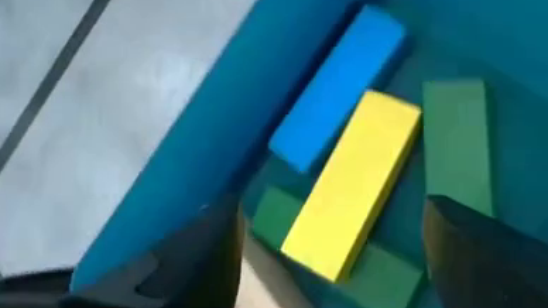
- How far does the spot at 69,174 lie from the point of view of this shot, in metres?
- 1.458 meters
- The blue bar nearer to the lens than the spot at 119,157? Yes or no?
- Yes
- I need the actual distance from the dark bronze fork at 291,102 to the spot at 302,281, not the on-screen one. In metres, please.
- No dark bronze fork in view, so I can't say.
